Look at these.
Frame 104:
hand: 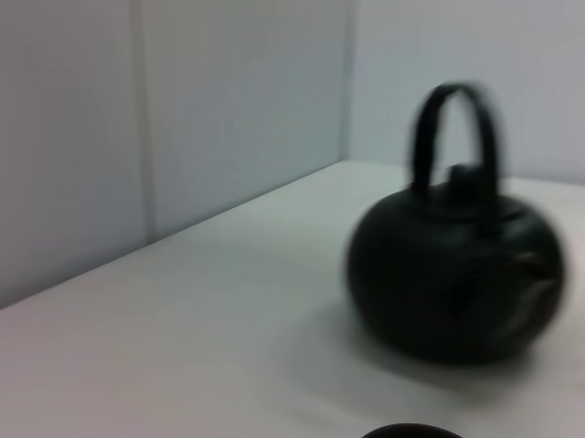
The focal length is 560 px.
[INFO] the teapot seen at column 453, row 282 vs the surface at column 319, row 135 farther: The surface at column 319, row 135
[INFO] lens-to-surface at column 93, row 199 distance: 46.5 cm
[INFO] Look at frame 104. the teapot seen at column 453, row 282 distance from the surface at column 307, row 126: 48.1 cm
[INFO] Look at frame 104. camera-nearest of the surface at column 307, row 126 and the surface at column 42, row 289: The surface at column 42, row 289
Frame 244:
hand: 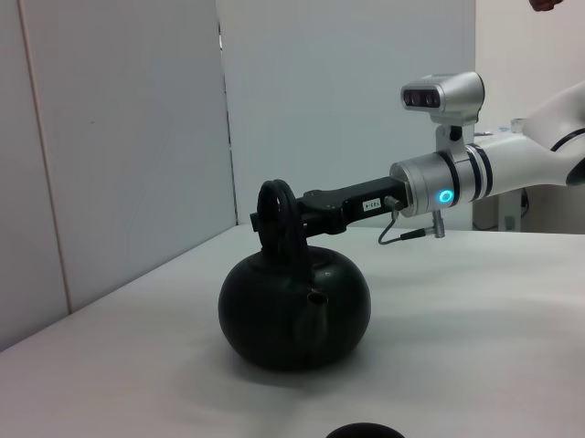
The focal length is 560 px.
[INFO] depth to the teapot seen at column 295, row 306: 42.8 cm
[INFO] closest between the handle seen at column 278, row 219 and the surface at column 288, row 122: The handle seen at column 278, row 219
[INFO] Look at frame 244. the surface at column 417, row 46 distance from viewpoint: 82.6 cm
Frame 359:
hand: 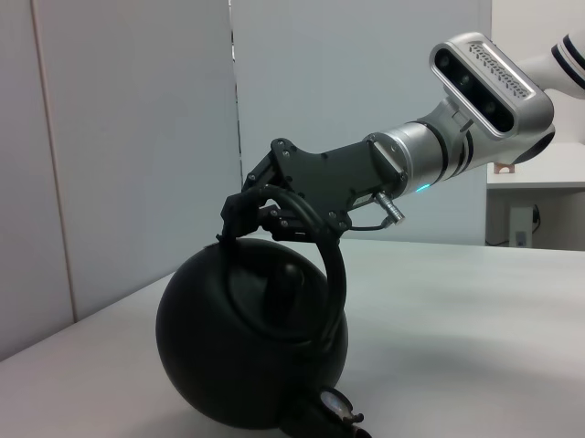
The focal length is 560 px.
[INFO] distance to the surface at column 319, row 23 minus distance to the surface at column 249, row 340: 54.4 cm
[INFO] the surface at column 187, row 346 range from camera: 33.2 cm
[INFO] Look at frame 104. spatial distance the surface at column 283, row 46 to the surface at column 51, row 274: 37.7 cm
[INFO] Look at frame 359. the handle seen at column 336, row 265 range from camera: 32.2 cm
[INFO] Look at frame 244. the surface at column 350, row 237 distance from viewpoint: 86.5 cm
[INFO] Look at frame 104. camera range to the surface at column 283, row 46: 66.0 cm
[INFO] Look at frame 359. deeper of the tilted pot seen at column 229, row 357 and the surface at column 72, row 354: The surface at column 72, row 354
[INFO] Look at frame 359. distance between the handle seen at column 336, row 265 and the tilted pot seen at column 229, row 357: 8.1 cm
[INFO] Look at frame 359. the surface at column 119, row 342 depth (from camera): 56.6 cm
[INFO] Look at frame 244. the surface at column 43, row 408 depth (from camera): 44.4 cm
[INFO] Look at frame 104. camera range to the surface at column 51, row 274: 44.5 cm
